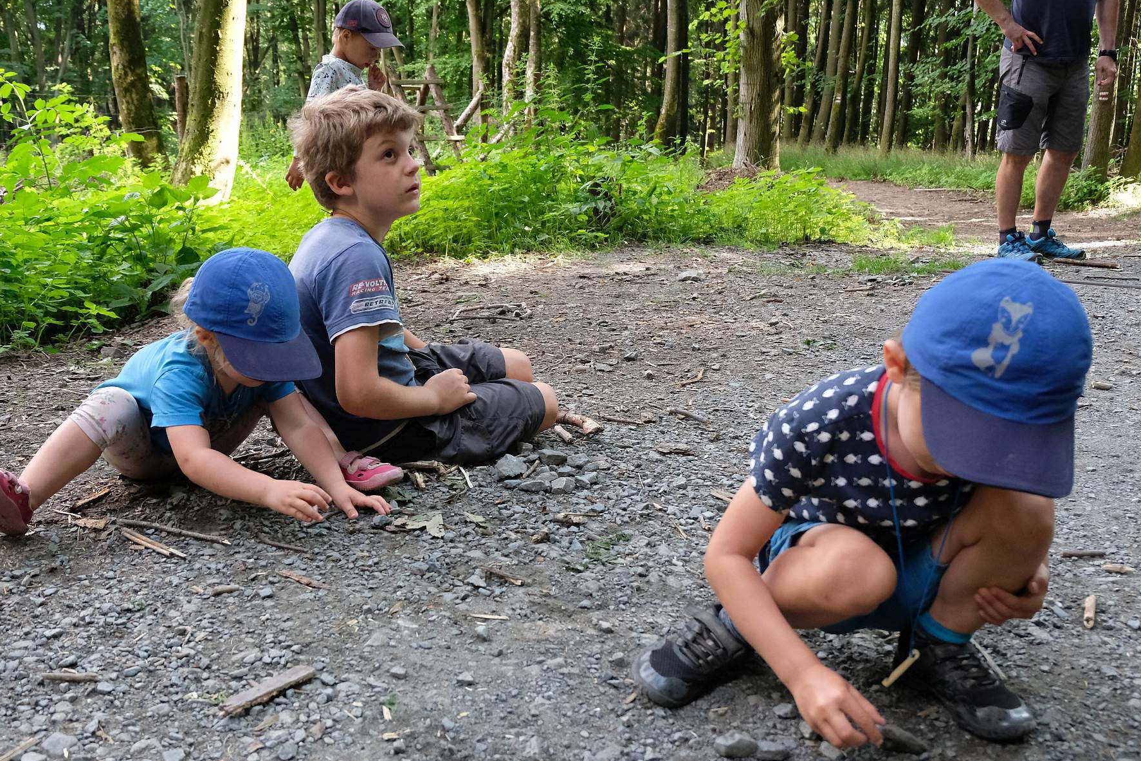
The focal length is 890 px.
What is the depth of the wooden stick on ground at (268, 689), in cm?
194.4
